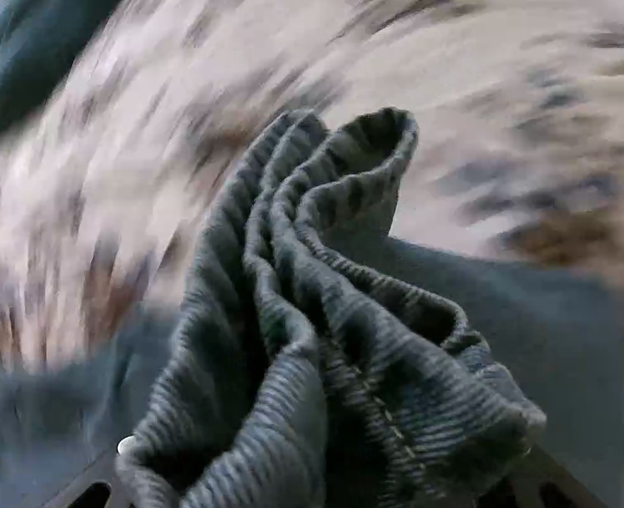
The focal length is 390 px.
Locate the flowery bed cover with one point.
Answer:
(451, 46)

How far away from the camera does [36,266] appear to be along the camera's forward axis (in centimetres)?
41.5

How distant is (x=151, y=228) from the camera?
1.245 feet

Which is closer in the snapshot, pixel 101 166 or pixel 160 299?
pixel 160 299

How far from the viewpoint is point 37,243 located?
17.22 inches

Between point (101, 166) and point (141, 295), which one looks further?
point (101, 166)

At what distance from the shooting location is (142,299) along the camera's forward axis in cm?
33.6

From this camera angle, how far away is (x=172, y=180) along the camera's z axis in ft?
1.34

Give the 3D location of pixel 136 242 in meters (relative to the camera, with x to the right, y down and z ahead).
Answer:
(-0.183, -0.010, 0.376)

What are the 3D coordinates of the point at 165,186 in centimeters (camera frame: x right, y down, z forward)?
(-16.3, -7.3, 40.5)

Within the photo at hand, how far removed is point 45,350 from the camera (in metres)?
0.34

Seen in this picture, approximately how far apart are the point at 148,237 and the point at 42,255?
0.631ft

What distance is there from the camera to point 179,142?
440 mm

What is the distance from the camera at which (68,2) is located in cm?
68.5

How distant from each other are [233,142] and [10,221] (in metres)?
0.43

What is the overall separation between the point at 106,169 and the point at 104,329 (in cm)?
24.1

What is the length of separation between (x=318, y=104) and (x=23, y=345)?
44.5 cm
